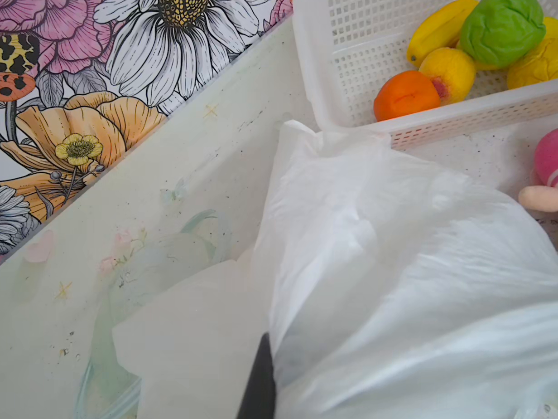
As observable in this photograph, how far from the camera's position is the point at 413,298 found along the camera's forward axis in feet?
0.26

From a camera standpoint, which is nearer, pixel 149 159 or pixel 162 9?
pixel 162 9

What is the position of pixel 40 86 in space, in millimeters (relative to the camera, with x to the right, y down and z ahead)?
(-327, -158, 404)

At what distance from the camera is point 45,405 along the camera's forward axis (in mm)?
396

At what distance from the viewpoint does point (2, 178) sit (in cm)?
45.1

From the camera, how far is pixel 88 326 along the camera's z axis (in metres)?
0.42

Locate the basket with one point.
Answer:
[467, 122]

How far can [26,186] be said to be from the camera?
1.585 feet

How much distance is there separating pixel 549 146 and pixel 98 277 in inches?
22.40

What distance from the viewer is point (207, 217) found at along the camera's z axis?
434 mm

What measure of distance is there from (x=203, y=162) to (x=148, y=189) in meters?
0.10

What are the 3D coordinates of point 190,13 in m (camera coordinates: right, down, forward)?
(-0.141, -0.295, 0.464)

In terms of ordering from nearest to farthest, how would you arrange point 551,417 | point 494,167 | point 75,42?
point 551,417, point 494,167, point 75,42

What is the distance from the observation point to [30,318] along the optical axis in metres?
0.45

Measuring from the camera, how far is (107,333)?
0.41 m

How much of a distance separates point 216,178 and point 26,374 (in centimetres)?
33.7

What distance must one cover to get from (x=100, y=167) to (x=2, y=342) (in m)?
0.27

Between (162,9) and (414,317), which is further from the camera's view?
(162,9)
